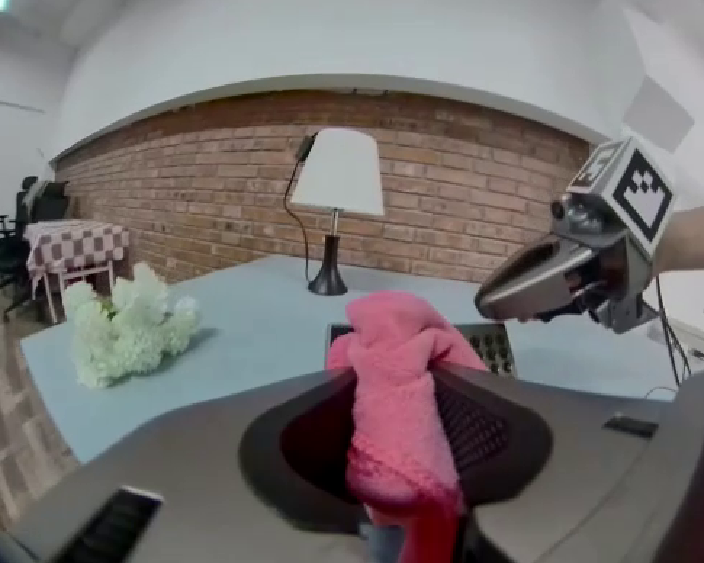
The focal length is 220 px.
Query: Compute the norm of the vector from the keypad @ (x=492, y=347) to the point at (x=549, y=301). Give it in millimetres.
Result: 58
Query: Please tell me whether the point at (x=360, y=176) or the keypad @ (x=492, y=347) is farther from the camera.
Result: point at (x=360, y=176)
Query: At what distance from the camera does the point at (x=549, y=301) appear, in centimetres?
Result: 13.0
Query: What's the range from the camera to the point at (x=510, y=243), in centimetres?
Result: 68.2
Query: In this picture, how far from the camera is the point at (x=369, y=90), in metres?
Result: 0.639
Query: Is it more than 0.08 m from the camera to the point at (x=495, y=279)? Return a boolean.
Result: true
